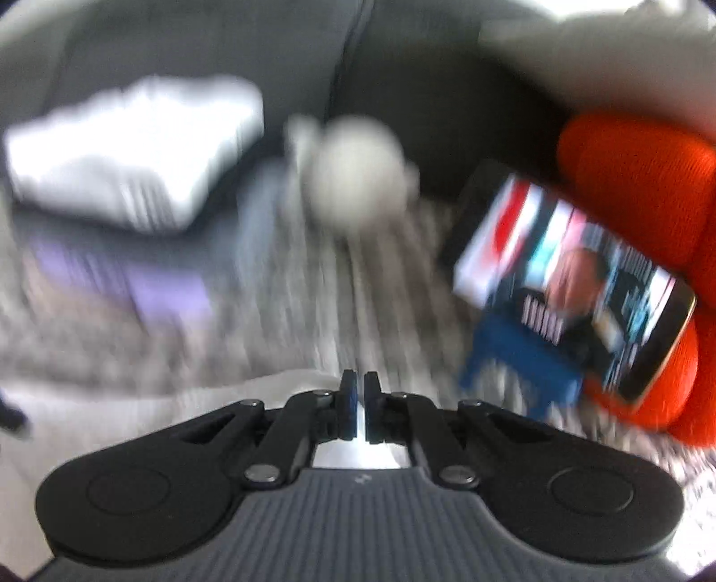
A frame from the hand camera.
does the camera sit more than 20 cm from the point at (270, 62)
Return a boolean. True
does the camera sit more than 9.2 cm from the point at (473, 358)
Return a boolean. True
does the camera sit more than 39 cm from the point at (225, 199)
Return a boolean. False
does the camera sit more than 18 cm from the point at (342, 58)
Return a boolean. True
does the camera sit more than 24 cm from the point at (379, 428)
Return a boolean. False
